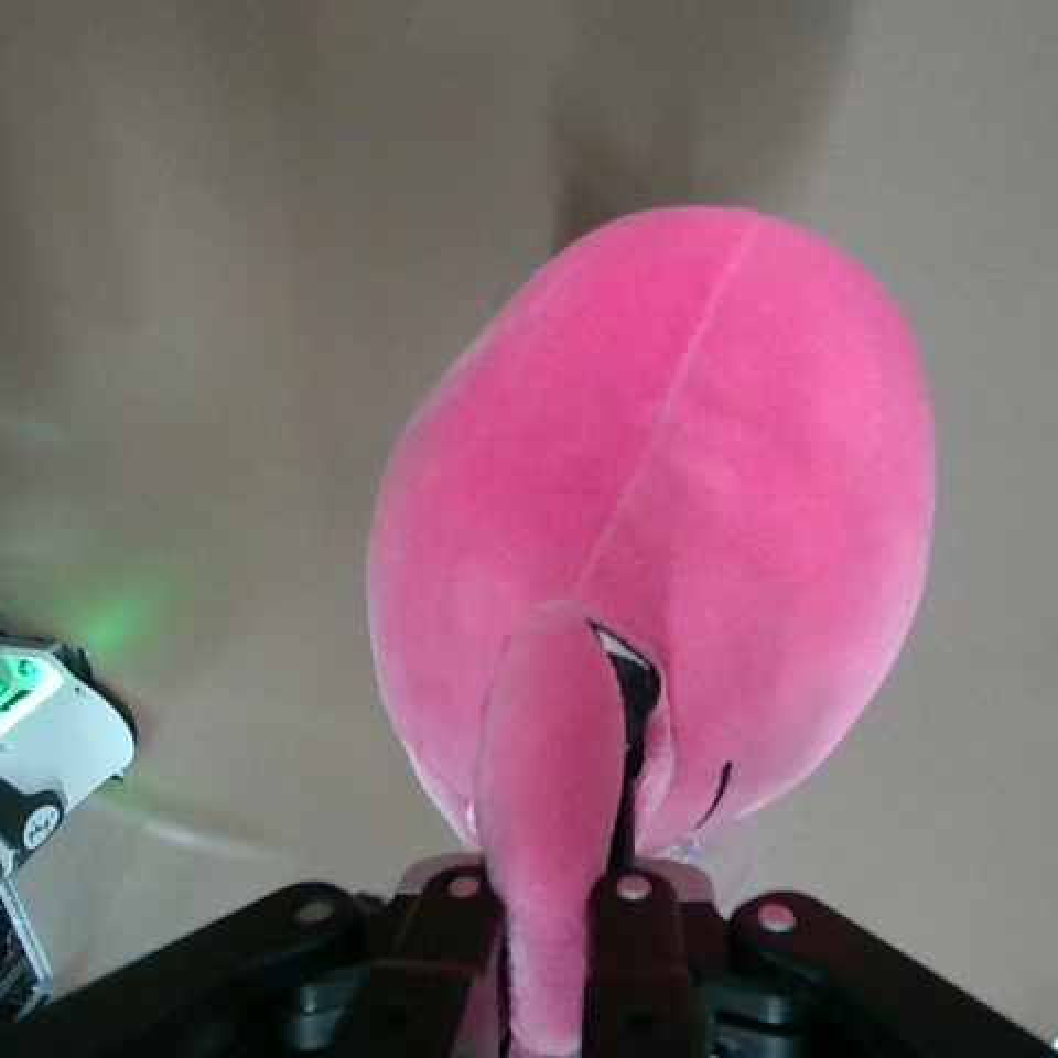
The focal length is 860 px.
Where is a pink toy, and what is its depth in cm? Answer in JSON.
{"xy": [664, 479], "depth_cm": 22.6}
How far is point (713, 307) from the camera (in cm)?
26.9
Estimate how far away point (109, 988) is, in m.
0.10
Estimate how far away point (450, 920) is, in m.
0.11
